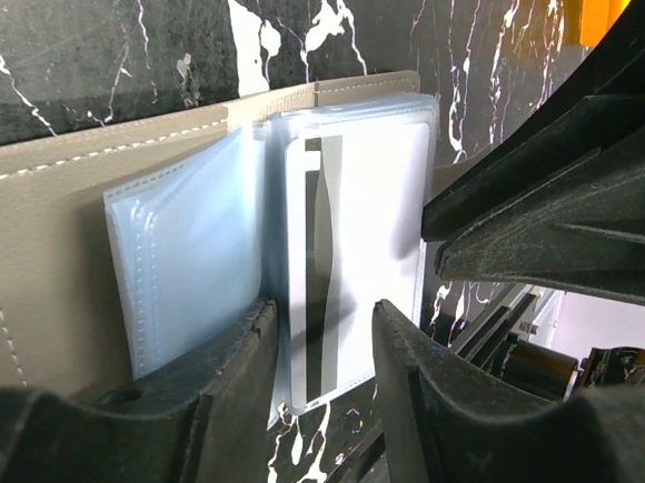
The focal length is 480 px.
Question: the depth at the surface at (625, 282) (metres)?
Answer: 0.151 metres

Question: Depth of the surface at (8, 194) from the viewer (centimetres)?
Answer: 8.2 centimetres

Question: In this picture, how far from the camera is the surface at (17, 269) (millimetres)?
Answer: 86 millimetres

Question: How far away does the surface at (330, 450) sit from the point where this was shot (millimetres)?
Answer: 215 millimetres

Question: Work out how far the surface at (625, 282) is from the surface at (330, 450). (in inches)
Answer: 5.5 inches

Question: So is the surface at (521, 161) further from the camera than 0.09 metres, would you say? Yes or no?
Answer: yes

